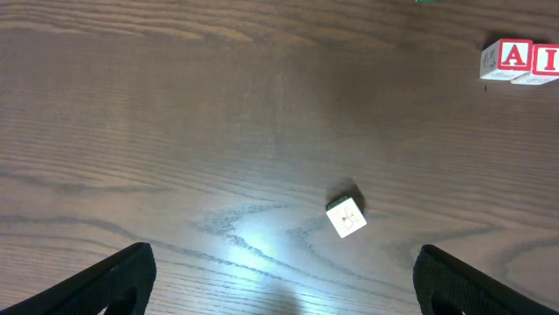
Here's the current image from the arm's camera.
From the viewpoint of this photo, the block located at x=505, y=64 is 267 millimetres away.
The lateral and vertical move bringing the gripper in line with the block located at x=505, y=64 is 213 millimetres to the right and 35 millimetres up.
